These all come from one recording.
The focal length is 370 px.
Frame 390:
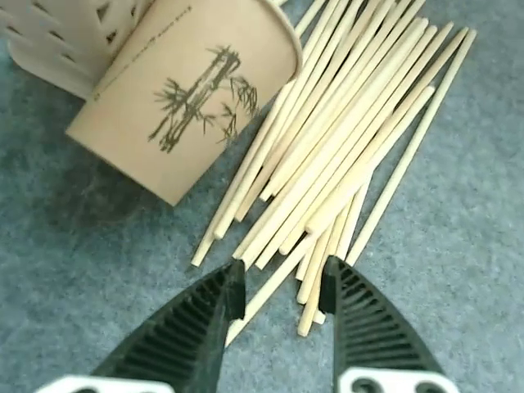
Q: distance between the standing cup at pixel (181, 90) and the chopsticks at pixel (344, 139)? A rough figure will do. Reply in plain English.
Between the standing cup at pixel (181, 90) and the chopsticks at pixel (344, 139), the distance is 0.11 m.
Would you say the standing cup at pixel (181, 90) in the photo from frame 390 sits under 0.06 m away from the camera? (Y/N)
N.
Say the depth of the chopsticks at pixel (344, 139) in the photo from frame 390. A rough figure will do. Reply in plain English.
The picture puts the chopsticks at pixel (344, 139) in the photo from frame 390 at a depth of 0.21 m.
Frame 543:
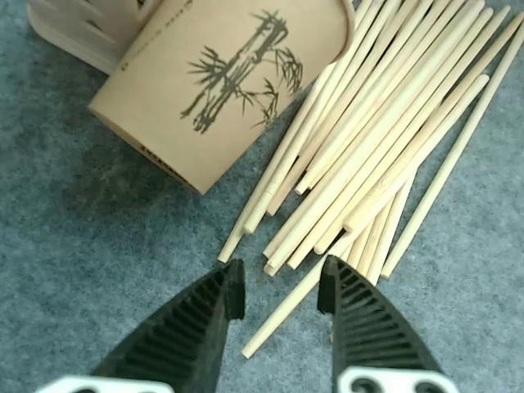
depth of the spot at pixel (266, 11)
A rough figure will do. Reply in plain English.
The distance between the camera and the spot at pixel (266, 11) comes out to 0.12 m.
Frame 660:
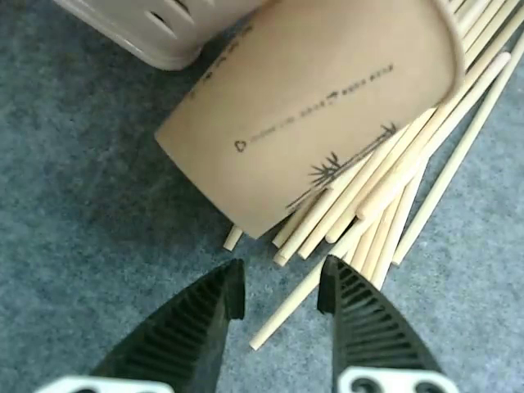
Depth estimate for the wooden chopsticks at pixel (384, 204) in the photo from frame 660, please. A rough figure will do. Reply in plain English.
The camera sees the wooden chopsticks at pixel (384, 204) in the photo from frame 660 at a depth of 0.17 m.
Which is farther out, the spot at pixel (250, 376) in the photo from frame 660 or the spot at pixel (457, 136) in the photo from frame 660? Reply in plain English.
Of the spot at pixel (250, 376) in the photo from frame 660 and the spot at pixel (457, 136) in the photo from frame 660, the one with the larger depth is the spot at pixel (457, 136) in the photo from frame 660.
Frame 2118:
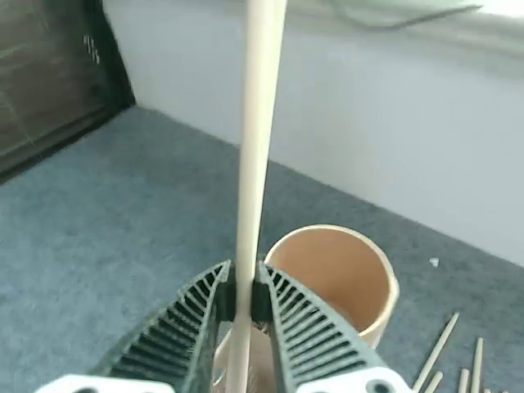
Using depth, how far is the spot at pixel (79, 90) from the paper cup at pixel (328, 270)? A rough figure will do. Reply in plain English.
distance from the spot at pixel (79, 90) to the paper cup at pixel (328, 270) is roughly 0.55 m
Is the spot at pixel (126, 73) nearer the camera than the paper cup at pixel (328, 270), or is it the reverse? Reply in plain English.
Between the spot at pixel (126, 73) and the paper cup at pixel (328, 270), the one that comes first in depth is the paper cup at pixel (328, 270).
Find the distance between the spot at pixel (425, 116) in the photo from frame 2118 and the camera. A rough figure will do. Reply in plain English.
The range from the camera to the spot at pixel (425, 116) in the photo from frame 2118 is 0.37 m.
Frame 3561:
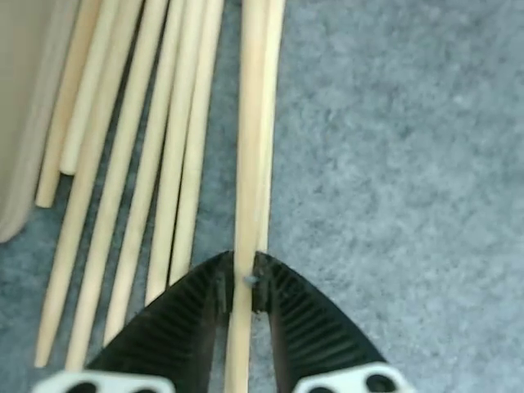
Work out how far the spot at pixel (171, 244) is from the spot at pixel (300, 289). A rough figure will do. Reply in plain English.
The Euclidean distance from the spot at pixel (171, 244) to the spot at pixel (300, 289) measures 0.05 m.
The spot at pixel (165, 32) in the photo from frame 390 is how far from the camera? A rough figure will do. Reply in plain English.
In camera coordinates, the spot at pixel (165, 32) in the photo from frame 390 has a depth of 0.14 m.
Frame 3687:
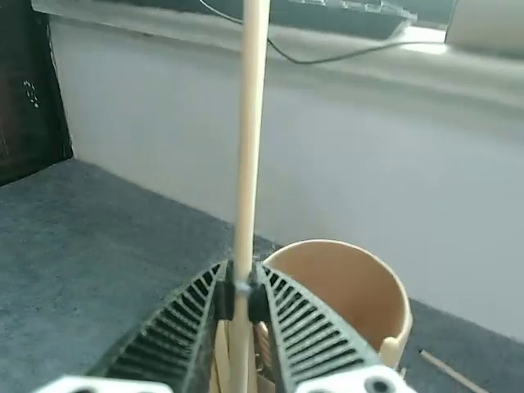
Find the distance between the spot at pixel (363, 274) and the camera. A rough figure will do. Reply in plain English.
Along the camera's viewing axis, the spot at pixel (363, 274) is 0.20 m out.
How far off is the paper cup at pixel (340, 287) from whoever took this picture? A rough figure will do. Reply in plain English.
The picture puts the paper cup at pixel (340, 287) at a depth of 0.21 m.
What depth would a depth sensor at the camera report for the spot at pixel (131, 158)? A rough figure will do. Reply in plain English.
The spot at pixel (131, 158) appears at a camera distance of 0.58 m.
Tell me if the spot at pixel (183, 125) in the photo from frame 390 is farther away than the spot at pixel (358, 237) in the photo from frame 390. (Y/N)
N.
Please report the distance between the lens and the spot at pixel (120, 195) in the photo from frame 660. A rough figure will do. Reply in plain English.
Looking through the camera, the spot at pixel (120, 195) in the photo from frame 660 is about 0.16 m away.
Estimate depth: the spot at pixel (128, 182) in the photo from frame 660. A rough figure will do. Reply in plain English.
The picture puts the spot at pixel (128, 182) in the photo from frame 660 at a depth of 0.16 m.
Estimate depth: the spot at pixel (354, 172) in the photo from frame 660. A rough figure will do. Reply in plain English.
Looking through the camera, the spot at pixel (354, 172) in the photo from frame 660 is about 0.17 m away.
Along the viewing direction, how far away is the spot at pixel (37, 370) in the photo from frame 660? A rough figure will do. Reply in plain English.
From the lens, the spot at pixel (37, 370) in the photo from frame 660 is about 0.14 m away.
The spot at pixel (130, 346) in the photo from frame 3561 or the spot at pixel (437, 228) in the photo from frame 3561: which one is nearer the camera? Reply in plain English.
The spot at pixel (130, 346) in the photo from frame 3561 and the spot at pixel (437, 228) in the photo from frame 3561 differ in depth, and the closer of them is the spot at pixel (130, 346) in the photo from frame 3561.
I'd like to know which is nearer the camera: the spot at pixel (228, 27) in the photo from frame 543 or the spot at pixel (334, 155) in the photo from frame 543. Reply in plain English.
Measured from the camera, the closer of the spot at pixel (228, 27) in the photo from frame 543 and the spot at pixel (334, 155) in the photo from frame 543 is the spot at pixel (228, 27) in the photo from frame 543.
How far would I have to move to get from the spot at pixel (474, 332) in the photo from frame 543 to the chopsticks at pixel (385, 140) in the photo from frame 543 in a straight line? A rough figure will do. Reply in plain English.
As the crow flies, the spot at pixel (474, 332) in the photo from frame 543 to the chopsticks at pixel (385, 140) in the photo from frame 543 is 0.10 m.
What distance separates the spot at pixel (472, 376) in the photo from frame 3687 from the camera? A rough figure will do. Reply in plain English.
The distance from the camera to the spot at pixel (472, 376) in the photo from frame 3687 is 0.35 m.
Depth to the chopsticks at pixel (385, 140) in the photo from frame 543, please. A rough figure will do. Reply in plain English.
The chopsticks at pixel (385, 140) in the photo from frame 543 has a depth from the camera of 0.19 m.
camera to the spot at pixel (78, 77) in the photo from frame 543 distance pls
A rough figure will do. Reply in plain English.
Along the camera's viewing axis, the spot at pixel (78, 77) in the photo from frame 543 is 0.18 m out.
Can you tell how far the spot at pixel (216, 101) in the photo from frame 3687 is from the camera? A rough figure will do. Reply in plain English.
From where the picture was taken, the spot at pixel (216, 101) in the photo from frame 3687 is about 0.45 m away.
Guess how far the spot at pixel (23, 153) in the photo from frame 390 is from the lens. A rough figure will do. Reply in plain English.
The distance between the lens and the spot at pixel (23, 153) in the photo from frame 390 is 0.18 m.
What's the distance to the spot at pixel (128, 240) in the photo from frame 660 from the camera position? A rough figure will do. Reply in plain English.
The camera sees the spot at pixel (128, 240) in the photo from frame 660 at a depth of 0.15 m.
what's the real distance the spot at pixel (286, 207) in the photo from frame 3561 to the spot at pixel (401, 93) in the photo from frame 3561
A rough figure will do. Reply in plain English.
Measured in 3D, the distance from the spot at pixel (286, 207) in the photo from frame 3561 to the spot at pixel (401, 93) in the photo from frame 3561 is 0.05 m.
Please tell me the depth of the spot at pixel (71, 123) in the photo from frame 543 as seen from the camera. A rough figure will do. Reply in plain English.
The distance from the camera to the spot at pixel (71, 123) in the photo from frame 543 is 0.17 m.
